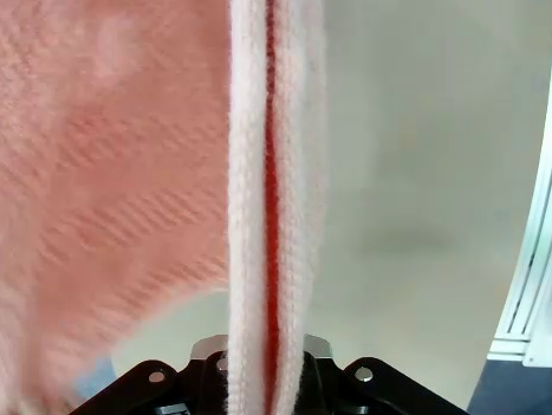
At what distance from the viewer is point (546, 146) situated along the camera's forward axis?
21.89 inches

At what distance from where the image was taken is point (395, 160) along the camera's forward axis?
1.567 feet

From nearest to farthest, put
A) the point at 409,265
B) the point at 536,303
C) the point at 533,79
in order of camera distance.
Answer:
the point at 533,79
the point at 409,265
the point at 536,303

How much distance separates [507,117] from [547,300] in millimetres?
385

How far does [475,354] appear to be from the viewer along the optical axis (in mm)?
534

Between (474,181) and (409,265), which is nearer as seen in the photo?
(474,181)

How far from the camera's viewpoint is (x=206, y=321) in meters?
0.605

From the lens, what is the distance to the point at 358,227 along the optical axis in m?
0.513

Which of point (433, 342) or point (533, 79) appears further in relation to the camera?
point (433, 342)

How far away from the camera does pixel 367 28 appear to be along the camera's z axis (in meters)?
0.438

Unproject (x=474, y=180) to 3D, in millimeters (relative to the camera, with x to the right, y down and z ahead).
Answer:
(233, -31, 464)

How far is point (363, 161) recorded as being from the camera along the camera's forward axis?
48.6cm

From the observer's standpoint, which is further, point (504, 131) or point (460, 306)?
point (460, 306)

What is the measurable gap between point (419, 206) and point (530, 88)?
0.195 m

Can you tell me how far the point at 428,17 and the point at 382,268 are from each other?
306 millimetres

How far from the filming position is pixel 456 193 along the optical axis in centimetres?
47.4

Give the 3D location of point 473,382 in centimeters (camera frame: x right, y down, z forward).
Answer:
(29.2, 25.9, 55.0)

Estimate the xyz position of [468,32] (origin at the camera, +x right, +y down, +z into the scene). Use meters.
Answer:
(0.215, -0.192, 0.414)

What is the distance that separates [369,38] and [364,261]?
0.268m

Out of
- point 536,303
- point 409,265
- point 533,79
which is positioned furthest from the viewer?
point 536,303

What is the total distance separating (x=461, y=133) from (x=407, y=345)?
0.965 feet

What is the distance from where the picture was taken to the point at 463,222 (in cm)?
48.3

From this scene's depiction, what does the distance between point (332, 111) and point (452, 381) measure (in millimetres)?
420
